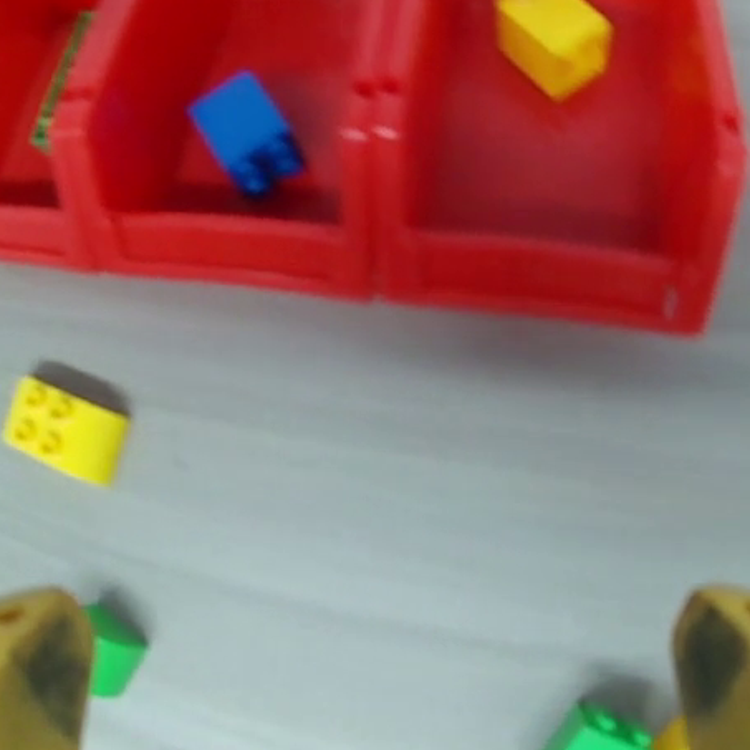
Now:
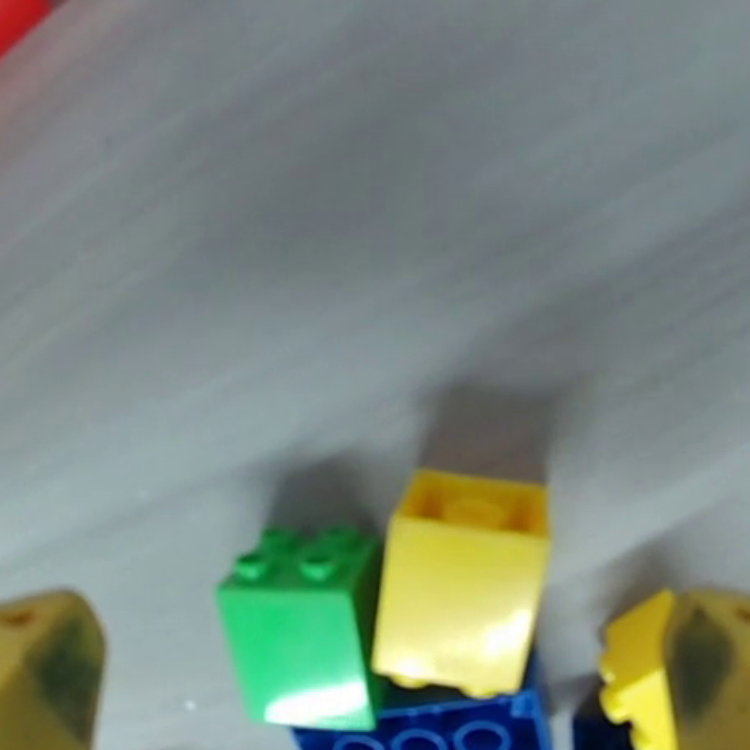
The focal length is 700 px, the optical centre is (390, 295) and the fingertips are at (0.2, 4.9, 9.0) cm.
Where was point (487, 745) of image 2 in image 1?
out of view
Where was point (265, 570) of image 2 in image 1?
[614, 727]
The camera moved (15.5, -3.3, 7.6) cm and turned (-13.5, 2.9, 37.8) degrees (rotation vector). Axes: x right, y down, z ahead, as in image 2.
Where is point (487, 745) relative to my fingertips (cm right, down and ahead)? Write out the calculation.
Same point in image 1: out of view, so can't triangulate
Estimated depth: about 14.2 cm
Right of the camera: about 2.4 cm
Down from the camera: about 11.1 cm
Offset = (right, down, depth) - fingertips = (2.4, 11.1, 14.2) - (0.2, 4.9, 9.0) = (2.2, 6.2, 5.2) cm
Between the fingers? no
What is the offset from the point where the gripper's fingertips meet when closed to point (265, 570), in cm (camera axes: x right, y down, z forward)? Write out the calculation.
Same point in image 1: (614, 727)
Lens distortion: too large to triangulate
Estimated depth: about 14.5 cm
Right of the camera: about -2.8 cm
Down from the camera: about 6.1 cm
Offset = (right, down, depth) - fingertips = (-2.8, 6.1, 14.5) - (0.2, 4.9, 9.0) = (-3.0, 1.2, 5.5) cm
Between the fingers? no
